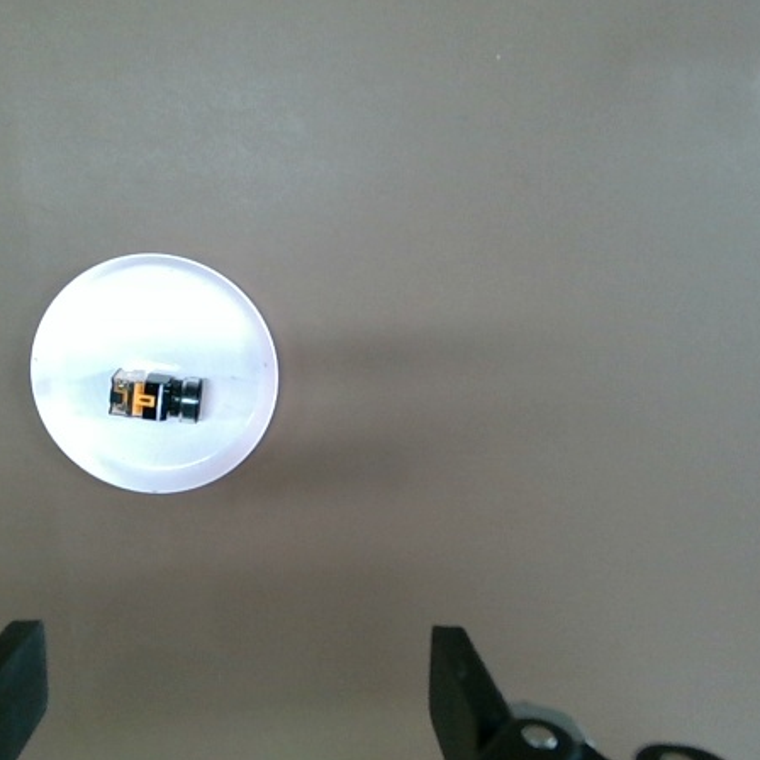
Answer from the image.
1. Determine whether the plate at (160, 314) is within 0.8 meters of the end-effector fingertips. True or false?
true
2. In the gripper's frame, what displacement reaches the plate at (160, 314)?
0.082 meters to the left, 0.087 meters up, 0.347 meters forward
